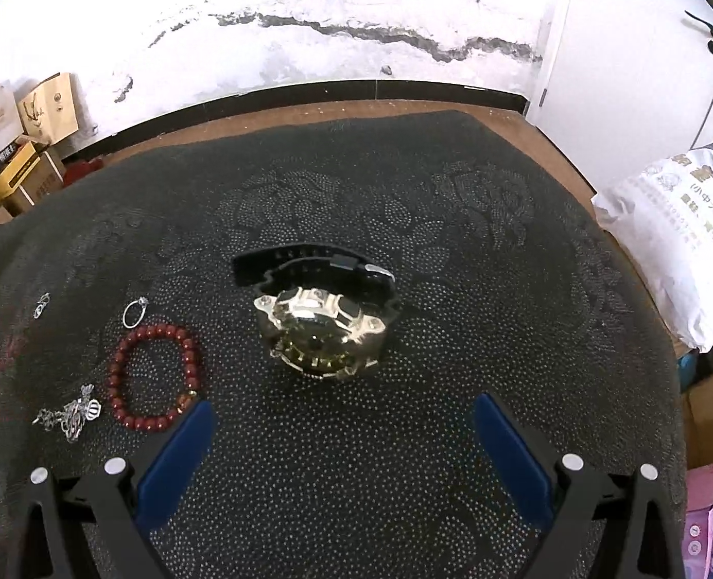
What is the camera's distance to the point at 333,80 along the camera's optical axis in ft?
3.907

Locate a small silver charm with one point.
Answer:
(41, 304)

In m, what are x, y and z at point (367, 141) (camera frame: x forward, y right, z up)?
(0.269, 0.011, 0.136)

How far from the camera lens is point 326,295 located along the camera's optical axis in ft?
0.402

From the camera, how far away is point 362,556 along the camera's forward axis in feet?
0.331

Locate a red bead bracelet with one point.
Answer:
(154, 376)

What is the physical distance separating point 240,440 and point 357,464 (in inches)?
2.20

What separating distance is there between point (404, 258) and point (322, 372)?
0.089 meters

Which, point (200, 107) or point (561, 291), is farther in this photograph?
point (200, 107)

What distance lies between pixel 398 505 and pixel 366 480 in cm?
1.9

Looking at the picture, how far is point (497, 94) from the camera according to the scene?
128.1cm

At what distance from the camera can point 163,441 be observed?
7.2 cm

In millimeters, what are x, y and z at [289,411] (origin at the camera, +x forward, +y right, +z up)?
(139, -31, -57)

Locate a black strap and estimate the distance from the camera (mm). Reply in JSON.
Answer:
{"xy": [324, 274], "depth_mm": 157}

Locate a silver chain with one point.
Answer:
[71,415]

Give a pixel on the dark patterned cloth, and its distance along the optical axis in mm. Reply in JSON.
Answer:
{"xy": [396, 220], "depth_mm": 209}

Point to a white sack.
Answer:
[684,240]

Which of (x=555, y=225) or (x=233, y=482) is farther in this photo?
(x=555, y=225)

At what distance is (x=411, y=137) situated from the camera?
0.909 feet

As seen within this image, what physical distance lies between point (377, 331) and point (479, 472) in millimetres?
84

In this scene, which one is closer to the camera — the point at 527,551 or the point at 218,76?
the point at 527,551

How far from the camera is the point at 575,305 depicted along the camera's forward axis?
0.175 meters

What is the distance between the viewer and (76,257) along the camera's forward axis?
0.194 m
